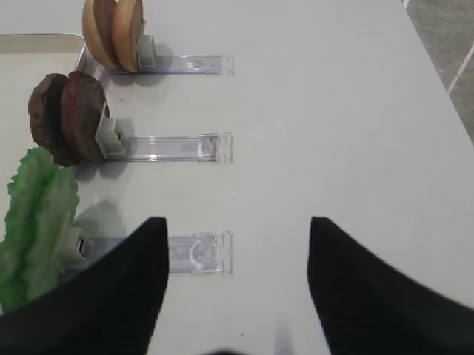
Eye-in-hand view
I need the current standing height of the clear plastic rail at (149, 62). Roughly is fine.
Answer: Roughly 4 centimeters.
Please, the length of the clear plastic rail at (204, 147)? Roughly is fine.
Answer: Roughly 12 centimeters.
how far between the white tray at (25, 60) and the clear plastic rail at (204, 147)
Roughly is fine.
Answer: Roughly 31 centimeters.
